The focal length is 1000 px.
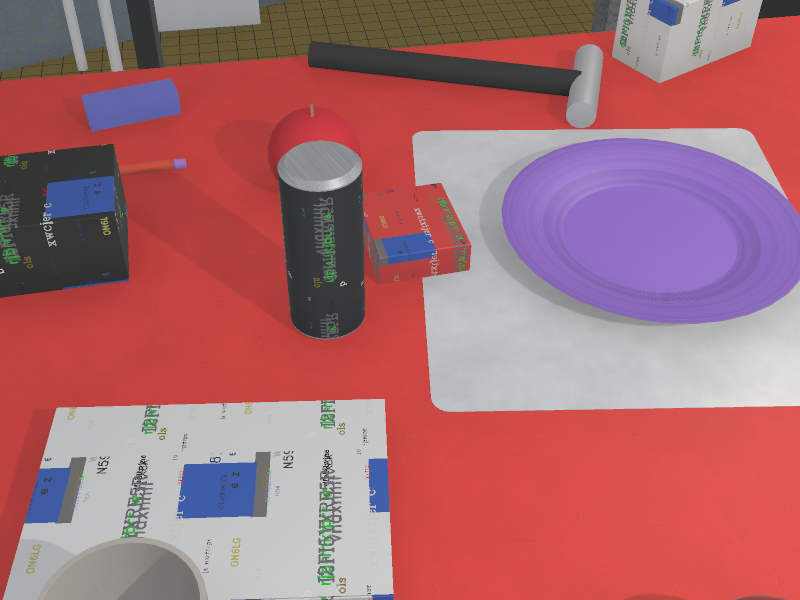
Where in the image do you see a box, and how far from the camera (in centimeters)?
[414,234], 74.4 centimeters

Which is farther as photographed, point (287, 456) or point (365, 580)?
point (287, 456)

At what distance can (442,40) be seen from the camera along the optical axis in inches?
117.66

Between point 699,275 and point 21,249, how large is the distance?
49.1 centimetres

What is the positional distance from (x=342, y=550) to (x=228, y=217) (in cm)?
34.1

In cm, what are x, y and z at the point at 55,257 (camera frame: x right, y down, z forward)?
(-24.5, -3.0, 71.3)

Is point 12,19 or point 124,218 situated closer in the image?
point 124,218

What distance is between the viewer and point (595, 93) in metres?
0.906

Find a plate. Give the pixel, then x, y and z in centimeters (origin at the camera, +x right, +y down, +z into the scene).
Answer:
(654, 230), at (20.0, -5.5, 78.6)

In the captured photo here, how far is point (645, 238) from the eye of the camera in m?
0.778

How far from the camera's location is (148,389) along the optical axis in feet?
2.167

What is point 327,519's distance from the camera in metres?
0.563

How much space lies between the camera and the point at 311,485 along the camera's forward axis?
58.1 centimetres

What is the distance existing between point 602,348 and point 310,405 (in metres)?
0.210

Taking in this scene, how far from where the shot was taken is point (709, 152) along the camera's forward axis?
0.842 meters

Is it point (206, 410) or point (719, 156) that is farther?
point (719, 156)

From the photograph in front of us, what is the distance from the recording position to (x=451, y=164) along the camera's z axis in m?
0.858

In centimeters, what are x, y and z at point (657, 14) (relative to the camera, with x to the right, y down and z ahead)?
(24.0, -26.6, 93.1)

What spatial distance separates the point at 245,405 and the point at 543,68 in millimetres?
475
